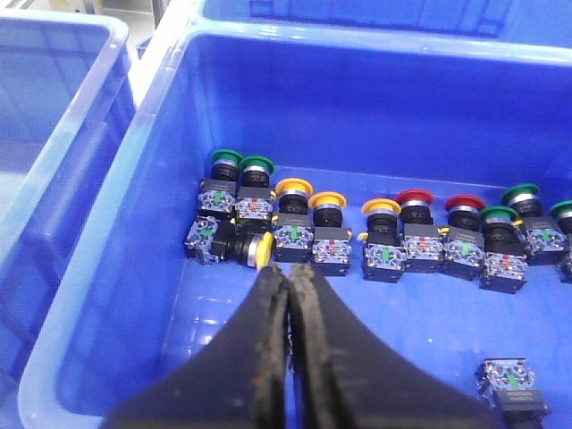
Q1. Can you tell how far the point at (248, 359) is from the camera (cm)? Number only.
A1. 6.9

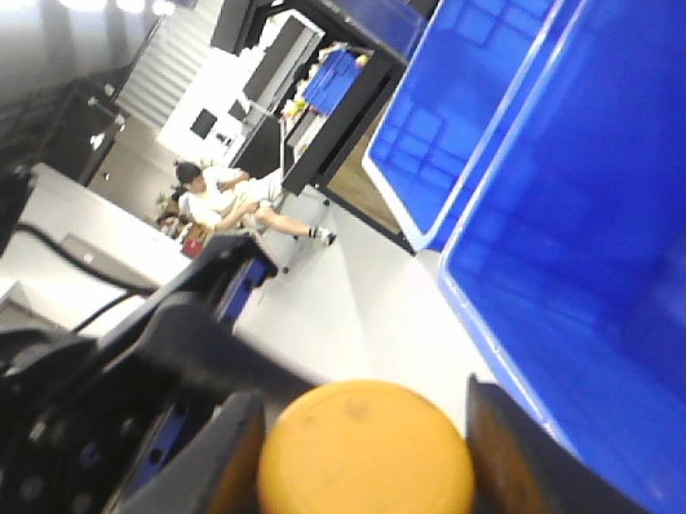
Q2. Can you tell how far the point at (326, 393) is from the camera (cm)? Number only.
A2. 11.0

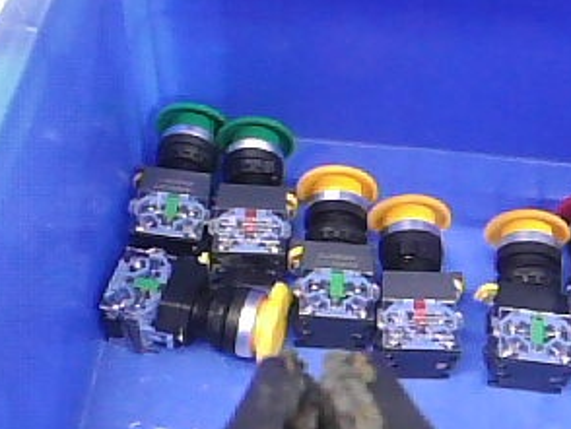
Q3. Can you tell how far the point at (379, 169) is from the camera (cm)? Number only.
A3. 48.1

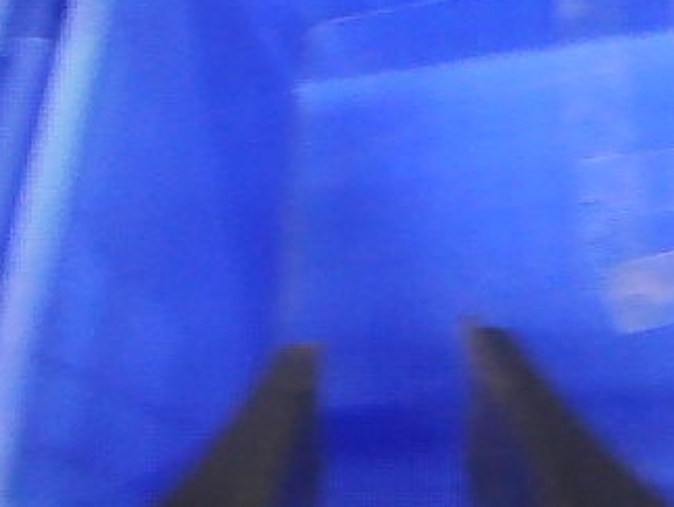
Q4. Can you tell how far the point at (489, 366) is from the camera (cm)? Number only.
A4. 10.6

